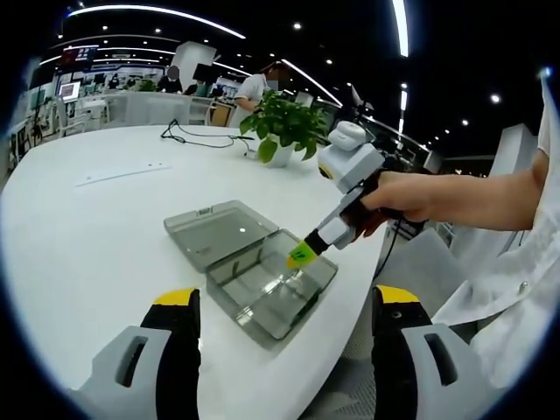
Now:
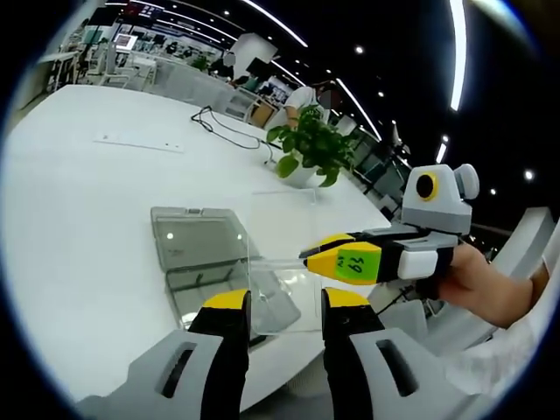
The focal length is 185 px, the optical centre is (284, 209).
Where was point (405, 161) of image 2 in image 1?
[371, 118]
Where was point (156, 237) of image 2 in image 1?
[179, 245]
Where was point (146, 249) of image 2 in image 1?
[172, 261]
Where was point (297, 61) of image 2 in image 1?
[238, 55]
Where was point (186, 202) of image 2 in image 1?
[191, 208]
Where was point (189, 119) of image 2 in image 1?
[160, 138]
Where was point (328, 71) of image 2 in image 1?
[272, 55]
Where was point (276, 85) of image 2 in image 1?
[225, 84]
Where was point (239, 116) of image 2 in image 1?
[200, 124]
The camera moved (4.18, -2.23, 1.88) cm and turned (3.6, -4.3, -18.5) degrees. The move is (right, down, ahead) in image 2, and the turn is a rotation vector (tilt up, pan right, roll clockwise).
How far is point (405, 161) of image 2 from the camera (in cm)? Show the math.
Same point in image 1: (371, 118)
Lens distortion: too large to triangulate
Depth by eye ≈ 469.5 cm
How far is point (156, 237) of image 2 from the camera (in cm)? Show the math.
Same point in image 1: (179, 245)
Lens distortion: too large to triangulate
Depth by eye ≈ 20.9 cm
